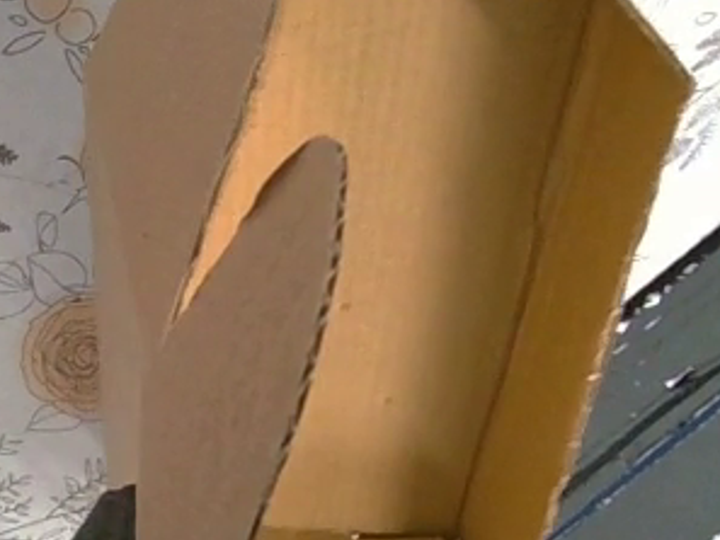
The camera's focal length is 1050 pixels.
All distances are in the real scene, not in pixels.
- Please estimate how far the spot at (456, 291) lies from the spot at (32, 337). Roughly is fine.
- 12 centimetres
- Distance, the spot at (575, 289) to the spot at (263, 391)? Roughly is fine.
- 17 centimetres
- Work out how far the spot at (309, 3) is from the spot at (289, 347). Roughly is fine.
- 16 centimetres
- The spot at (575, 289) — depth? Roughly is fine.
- 24 centimetres
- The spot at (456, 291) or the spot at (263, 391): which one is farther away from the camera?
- The spot at (456, 291)
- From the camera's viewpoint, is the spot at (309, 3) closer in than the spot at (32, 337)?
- Yes
